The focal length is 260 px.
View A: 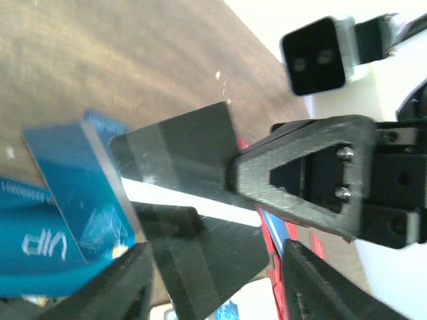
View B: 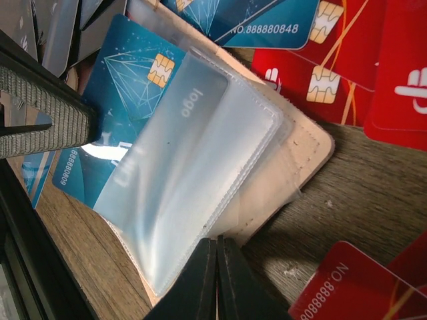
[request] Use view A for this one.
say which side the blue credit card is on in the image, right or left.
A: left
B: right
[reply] A
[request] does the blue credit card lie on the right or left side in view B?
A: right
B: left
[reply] B
